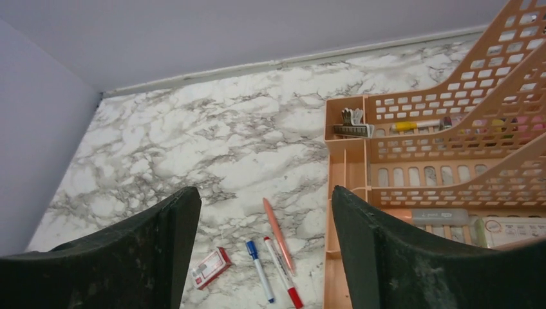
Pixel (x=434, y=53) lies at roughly 22 inches from the camera.
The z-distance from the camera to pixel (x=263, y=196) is 21 inches.
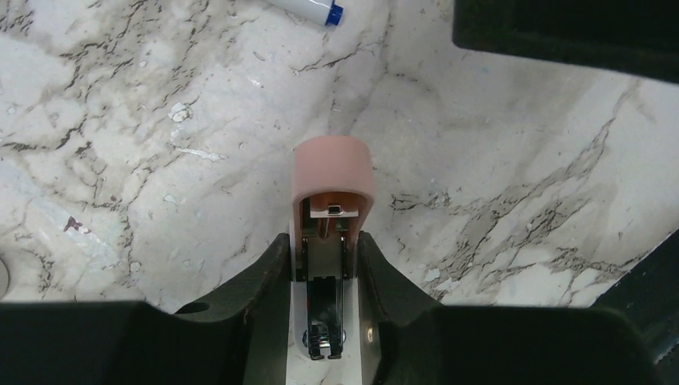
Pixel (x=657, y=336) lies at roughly 8 inches from the camera.
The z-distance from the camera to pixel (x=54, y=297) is 6 inches.
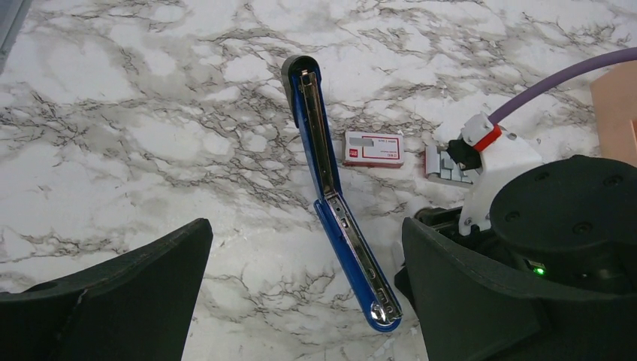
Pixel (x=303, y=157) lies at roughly 15 inches from the camera.
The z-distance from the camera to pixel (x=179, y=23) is 16 inches.
